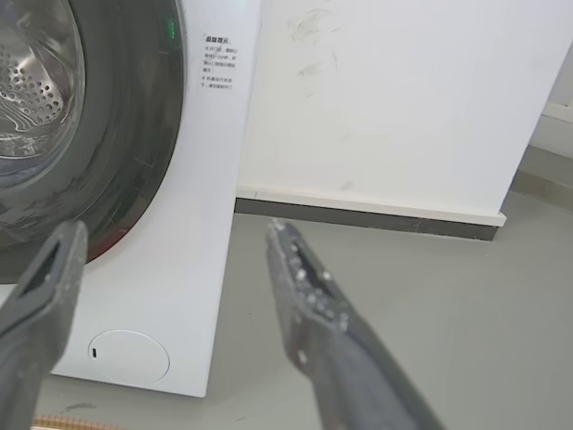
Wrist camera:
(1) Is the gap between the camera and the spot at x=424, y=205 smaller than 90 cm? True or false?
Solution: False.
(2) How far into the scene is the spot at x=55, y=384, counting from the camera (cm)? Answer in a sentence.
Solution: The depth of the spot at x=55, y=384 is 63.0 cm.
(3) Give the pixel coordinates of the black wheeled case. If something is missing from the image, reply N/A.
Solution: N/A
